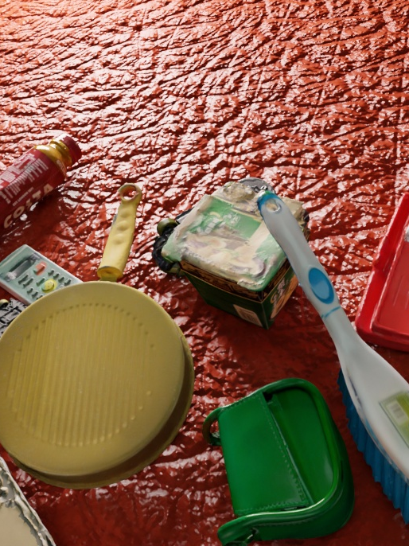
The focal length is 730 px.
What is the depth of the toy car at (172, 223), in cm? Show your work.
Edge pixels: (159, 269), (257, 177)
Real span: about 15.0 cm
Apparent span = sqrt((257 - 159)^2 + (269 - 177)^2) = 134 px
Depth = focal length * real span / apparent span = 730 * 15.0 / 134 = 81.7 cm
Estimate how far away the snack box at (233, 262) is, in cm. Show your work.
Edge pixels: (254, 177), (254, 325)
Real span: about 15.0 cm
Apparent span = 325 - 177 = 148 px
Depth = focal length * real span / apparent span = 730 * 15.0 / 148 = 74.0 cm
